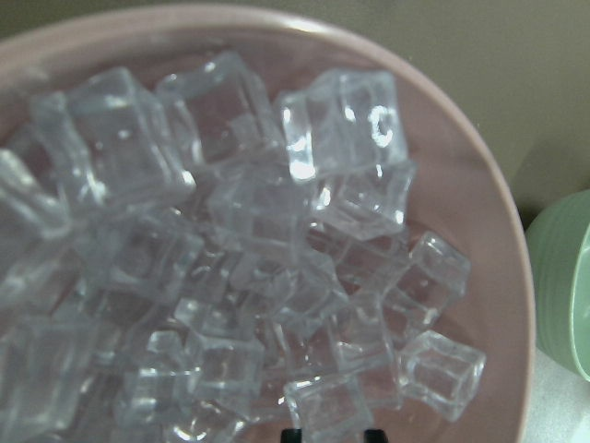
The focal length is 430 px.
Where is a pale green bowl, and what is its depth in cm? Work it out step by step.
Pixel: (558, 235)
Edge pixels: (557, 202), (557, 361)
Apparent span = 361 - 202 = 159 px
True span ≈ 10.4 cm
Distance = focal length · true span / apparent span = 430 · 10.4 / 159 = 28.1 cm
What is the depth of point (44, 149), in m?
0.096
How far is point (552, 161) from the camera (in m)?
0.334
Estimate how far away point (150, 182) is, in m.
0.102
